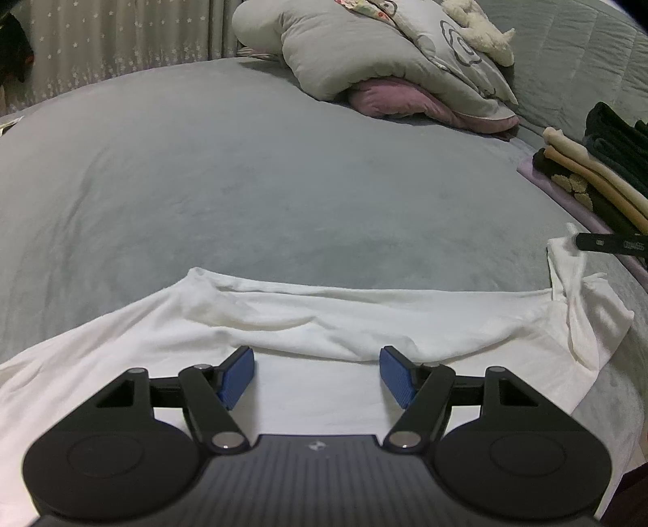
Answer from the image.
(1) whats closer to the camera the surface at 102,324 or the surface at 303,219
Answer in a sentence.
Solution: It's the surface at 102,324.
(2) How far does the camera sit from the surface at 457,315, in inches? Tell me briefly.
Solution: 8.0 inches, roughly.
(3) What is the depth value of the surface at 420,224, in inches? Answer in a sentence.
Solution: I'd say 11.2 inches.
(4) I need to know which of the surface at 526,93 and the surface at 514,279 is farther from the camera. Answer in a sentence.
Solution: The surface at 526,93 is deeper.
